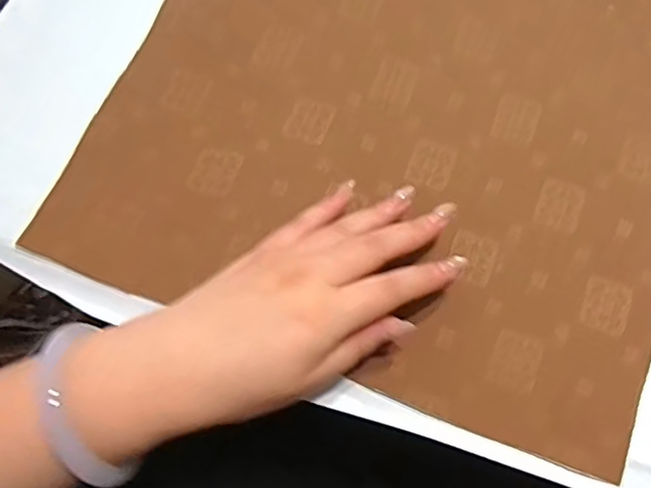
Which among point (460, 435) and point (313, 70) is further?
point (313, 70)

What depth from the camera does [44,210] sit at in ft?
1.40

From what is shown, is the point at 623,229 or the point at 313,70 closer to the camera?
the point at 623,229

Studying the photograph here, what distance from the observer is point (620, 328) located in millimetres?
355

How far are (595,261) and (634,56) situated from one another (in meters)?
0.16

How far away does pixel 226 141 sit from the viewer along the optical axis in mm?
422

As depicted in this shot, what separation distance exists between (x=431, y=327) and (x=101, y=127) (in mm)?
266

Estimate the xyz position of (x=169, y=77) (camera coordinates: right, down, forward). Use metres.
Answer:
(-0.107, -0.119, 0.444)

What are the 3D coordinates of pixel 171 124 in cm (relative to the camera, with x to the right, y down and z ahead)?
(-10.2, -8.2, 43.0)

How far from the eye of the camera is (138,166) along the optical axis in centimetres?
42.4

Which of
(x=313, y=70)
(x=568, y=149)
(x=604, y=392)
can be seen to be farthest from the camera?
(x=313, y=70)

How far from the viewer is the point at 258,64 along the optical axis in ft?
1.44

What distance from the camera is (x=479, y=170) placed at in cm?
39.5

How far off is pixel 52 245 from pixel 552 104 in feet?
1.15

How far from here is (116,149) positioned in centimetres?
43.1

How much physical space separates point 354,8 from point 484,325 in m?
0.25

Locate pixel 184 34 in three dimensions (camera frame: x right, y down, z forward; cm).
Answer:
(-9.9, -15.3, 45.2)

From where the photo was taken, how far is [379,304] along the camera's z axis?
0.33m

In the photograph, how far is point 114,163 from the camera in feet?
1.40

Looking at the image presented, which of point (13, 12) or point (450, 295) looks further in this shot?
point (13, 12)

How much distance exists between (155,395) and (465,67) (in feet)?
0.97

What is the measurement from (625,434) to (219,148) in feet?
1.05

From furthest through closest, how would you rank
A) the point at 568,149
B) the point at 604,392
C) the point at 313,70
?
the point at 313,70, the point at 568,149, the point at 604,392
